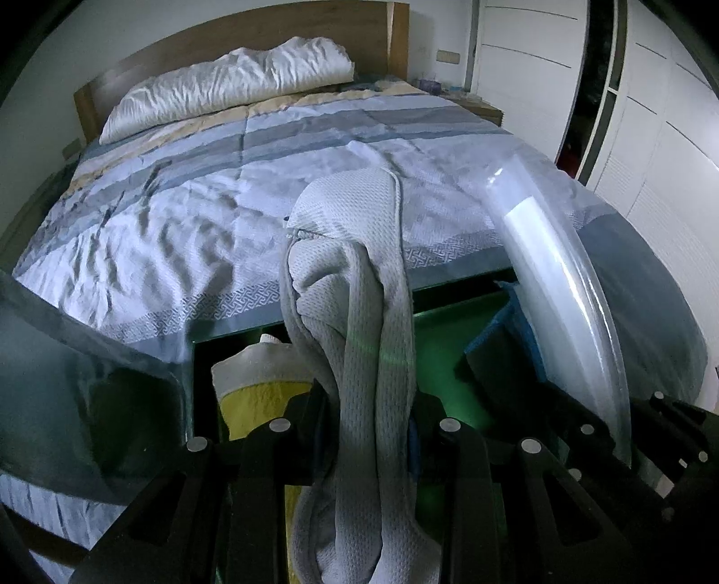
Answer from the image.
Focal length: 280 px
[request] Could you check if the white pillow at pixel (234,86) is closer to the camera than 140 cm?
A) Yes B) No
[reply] A
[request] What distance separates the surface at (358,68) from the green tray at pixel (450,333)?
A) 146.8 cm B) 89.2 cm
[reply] A
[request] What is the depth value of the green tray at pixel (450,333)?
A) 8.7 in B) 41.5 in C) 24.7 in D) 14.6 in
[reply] A
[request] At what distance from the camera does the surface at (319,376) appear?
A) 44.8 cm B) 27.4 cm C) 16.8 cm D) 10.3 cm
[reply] D
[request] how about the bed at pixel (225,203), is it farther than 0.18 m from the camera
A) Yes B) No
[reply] A
